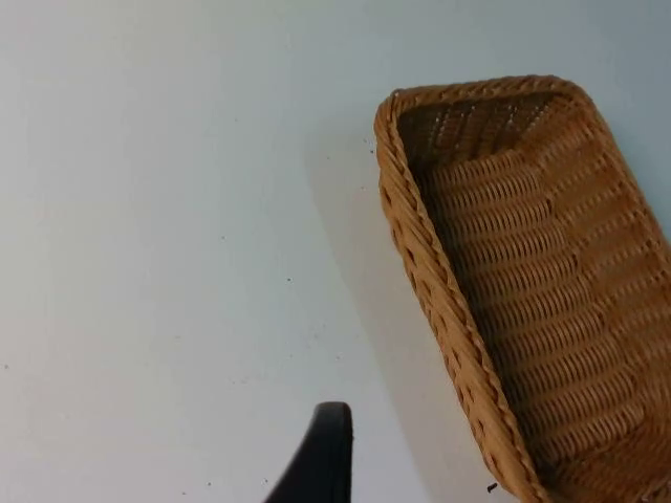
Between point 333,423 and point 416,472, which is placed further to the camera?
point 416,472

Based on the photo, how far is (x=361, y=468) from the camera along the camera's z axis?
388mm

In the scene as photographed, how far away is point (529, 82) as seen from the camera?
46.7cm

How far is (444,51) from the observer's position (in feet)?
1.833

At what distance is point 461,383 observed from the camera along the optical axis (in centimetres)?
38.7

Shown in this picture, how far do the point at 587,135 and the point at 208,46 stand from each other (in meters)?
0.286

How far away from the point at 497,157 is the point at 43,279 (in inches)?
13.21

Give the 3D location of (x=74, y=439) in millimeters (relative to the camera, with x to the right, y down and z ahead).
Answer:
(-139, 93, 341)

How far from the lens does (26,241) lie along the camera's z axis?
0.373 m

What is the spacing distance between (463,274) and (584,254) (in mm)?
96

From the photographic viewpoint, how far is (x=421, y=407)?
419mm

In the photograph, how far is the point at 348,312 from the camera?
16.80 inches

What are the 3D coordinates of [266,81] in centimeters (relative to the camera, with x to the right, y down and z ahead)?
(-5.4, -13.5, 48.0)

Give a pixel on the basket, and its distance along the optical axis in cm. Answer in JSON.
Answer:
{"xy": [525, 283], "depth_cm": 47.2}

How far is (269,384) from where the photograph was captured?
0.390 m

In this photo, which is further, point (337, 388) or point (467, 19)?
point (467, 19)

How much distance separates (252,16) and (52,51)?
150 mm
